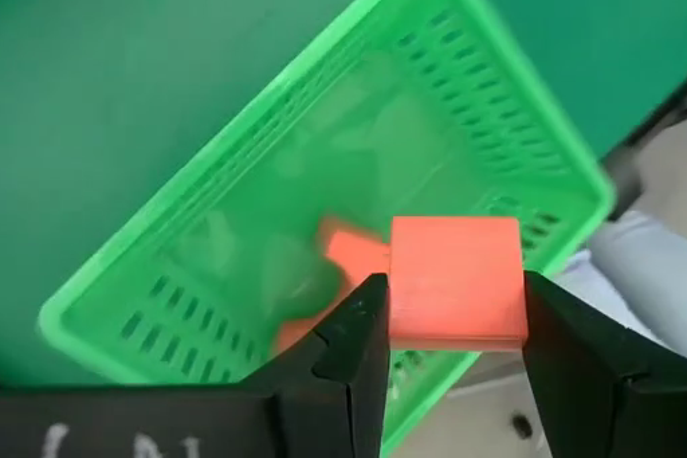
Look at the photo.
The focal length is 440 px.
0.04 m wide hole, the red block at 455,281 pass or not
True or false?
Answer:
True.
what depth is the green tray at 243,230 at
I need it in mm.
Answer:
About 174 mm from the camera.
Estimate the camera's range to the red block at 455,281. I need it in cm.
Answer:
9.8 cm, roughly.
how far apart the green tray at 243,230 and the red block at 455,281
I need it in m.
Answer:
That's roughly 0.108 m.
